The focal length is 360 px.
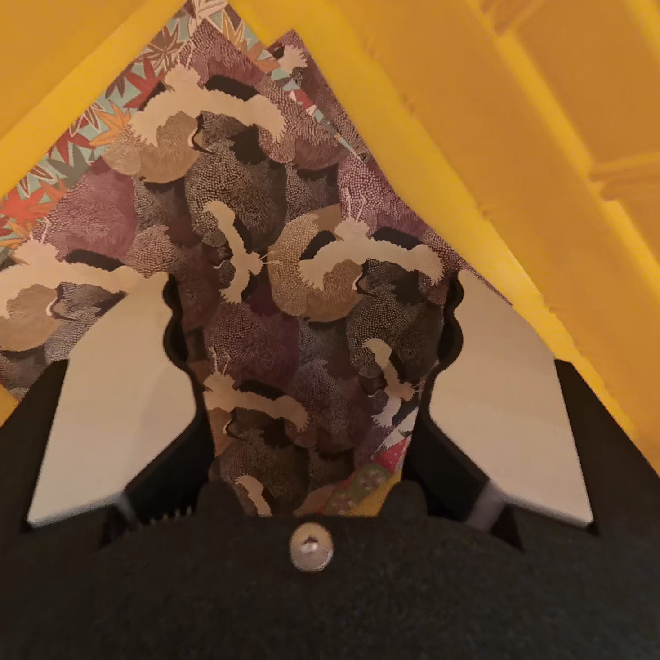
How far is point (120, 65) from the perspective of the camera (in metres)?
0.113

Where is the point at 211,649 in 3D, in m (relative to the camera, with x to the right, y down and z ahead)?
(-0.013, 0.035, 0.044)

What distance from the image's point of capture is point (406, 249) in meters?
0.137

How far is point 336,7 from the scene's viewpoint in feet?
0.366

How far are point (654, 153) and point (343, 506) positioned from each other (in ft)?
0.514

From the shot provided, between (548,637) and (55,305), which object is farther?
(55,305)

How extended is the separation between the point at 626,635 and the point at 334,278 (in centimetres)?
11.1

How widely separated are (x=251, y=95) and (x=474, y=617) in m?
0.144

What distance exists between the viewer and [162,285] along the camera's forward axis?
10.8 cm

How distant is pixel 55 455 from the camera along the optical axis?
65 mm

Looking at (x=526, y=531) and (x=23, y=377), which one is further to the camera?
(x=23, y=377)

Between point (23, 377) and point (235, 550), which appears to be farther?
point (23, 377)

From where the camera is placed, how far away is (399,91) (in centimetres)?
12.0

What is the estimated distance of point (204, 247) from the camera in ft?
0.435

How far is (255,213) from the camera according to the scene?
0.130m

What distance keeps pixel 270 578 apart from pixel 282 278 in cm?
10.3

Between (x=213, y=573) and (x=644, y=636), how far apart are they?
0.054 metres

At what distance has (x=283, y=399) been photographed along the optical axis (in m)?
0.150

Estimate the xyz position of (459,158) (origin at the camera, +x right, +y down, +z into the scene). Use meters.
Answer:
(0.044, -0.060, 0.121)

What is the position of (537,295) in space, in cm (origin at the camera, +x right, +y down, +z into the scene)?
(8.2, -1.5, 14.6)

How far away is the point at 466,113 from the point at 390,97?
0.109 feet
